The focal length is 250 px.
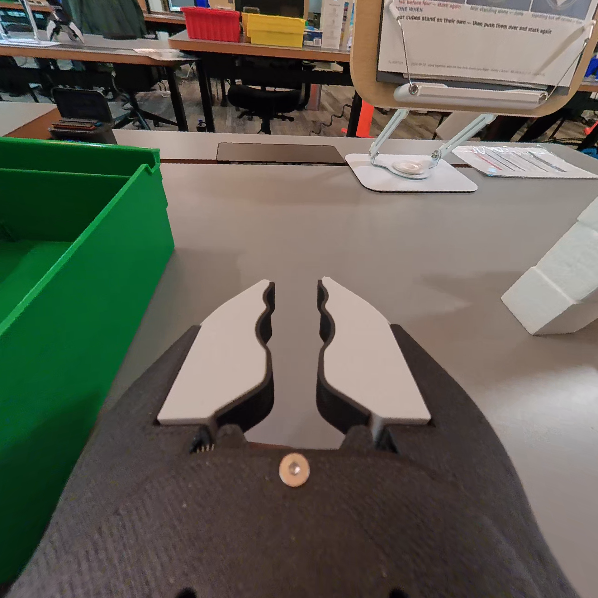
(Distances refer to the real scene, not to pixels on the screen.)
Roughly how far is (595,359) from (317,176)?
43.3 cm

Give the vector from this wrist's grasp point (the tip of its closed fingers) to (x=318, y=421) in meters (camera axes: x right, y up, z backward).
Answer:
(0.016, -0.098, -0.037)

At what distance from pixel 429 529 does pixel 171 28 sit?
4.435 meters

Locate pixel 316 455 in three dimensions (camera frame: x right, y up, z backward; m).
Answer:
(0.004, -0.032, -0.052)

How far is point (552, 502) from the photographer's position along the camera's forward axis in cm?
15.9

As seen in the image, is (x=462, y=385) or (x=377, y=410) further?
(x=462, y=385)

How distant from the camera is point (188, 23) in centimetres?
123.4

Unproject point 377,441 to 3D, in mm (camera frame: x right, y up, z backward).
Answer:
(21, -38, -66)

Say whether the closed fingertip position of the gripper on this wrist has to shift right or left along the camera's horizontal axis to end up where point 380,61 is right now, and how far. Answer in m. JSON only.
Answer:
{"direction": "right", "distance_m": 0.102}

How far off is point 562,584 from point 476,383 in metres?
0.202

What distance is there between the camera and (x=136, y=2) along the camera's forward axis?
79.70 inches

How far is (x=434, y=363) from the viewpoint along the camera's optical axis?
0.078 metres

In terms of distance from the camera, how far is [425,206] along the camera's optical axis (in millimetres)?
412

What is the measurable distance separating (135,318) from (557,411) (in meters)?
0.351

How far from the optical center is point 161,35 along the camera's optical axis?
3.020 meters

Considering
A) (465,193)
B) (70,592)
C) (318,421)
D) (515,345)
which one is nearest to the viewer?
(70,592)

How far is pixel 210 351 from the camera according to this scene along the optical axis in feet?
0.269

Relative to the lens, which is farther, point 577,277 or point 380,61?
point 380,61

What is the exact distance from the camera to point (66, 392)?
0.139 meters

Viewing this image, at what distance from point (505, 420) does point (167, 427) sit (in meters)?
0.237

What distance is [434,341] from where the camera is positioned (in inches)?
9.24

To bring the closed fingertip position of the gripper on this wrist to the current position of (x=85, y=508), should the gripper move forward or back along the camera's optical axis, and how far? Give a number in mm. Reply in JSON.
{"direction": "back", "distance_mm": 96}

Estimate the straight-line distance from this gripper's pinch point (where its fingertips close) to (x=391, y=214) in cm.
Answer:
30.5

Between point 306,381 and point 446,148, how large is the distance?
0.539 meters

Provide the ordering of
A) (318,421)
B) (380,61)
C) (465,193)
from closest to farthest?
(318,421)
(380,61)
(465,193)

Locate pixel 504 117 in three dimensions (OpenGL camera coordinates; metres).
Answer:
(1.664, 1.465, -2.029)

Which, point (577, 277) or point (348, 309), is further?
point (577, 277)
